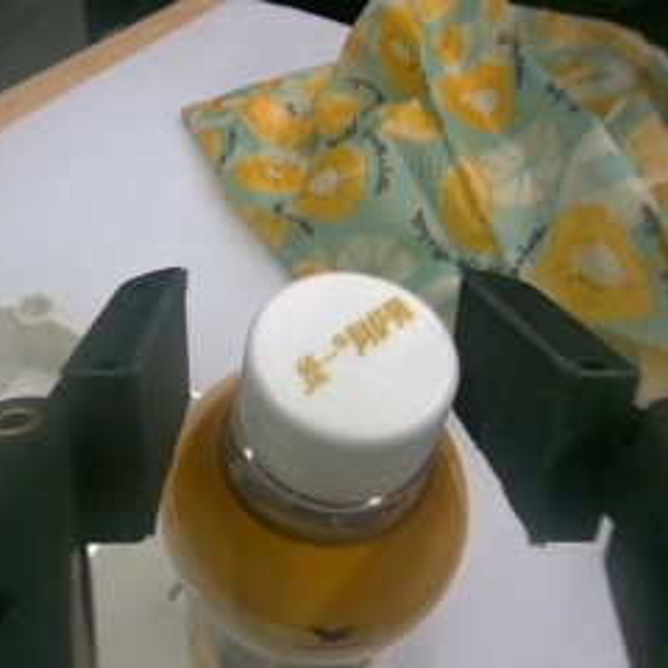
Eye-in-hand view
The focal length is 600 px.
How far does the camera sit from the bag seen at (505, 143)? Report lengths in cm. approx. 26.4 centimeters
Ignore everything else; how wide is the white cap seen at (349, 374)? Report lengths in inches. approx. 0.9 inches
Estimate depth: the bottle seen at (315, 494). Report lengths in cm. approx. 7.4 centimeters
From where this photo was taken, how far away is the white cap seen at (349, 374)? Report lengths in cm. approx. 7.0 centimeters
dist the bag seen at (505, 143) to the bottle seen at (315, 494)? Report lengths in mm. approx. 236 millimeters
